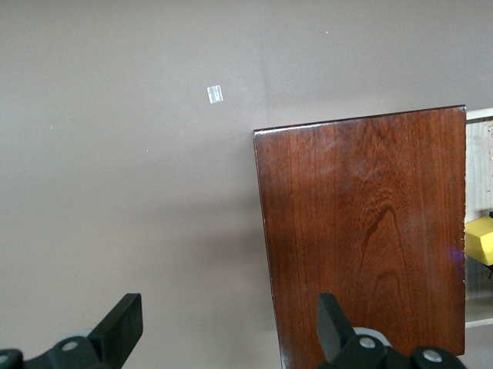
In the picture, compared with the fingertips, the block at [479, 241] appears higher.
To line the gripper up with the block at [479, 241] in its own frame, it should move 0.346 m right and 0.039 m down.
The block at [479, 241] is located 0.437 m from the end effector's fingertips.
